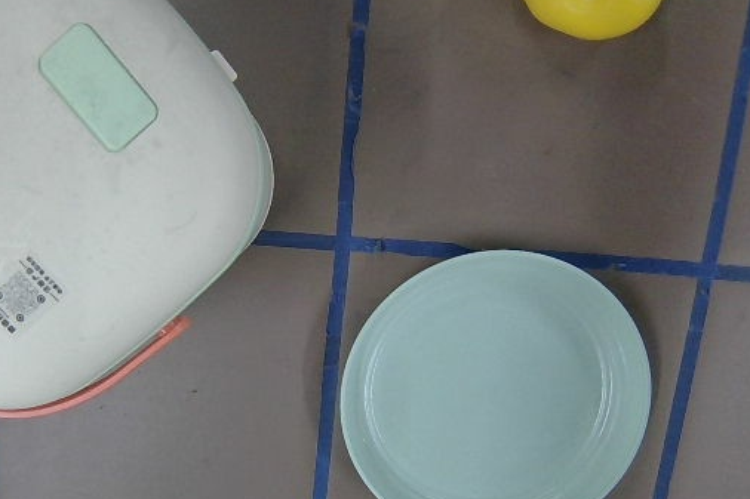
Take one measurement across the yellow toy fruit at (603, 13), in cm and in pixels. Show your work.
Physical size ≈ 6.5 cm
Opposite edges: (532, 13), (652, 13)
Apparent size = 652 - 532 = 120 px
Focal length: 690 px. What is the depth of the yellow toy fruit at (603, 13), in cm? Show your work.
Depth = focal length * physical size / apparent size = 690 * 6.5 / 120 = 37.4 cm
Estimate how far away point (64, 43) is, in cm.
25.7
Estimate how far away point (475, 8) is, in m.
0.418
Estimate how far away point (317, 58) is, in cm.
42.9
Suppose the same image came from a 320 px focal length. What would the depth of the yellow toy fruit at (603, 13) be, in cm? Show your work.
Depth = focal length * physical size / apparent size = 320 * 6.5 / 120 = 17.3 cm
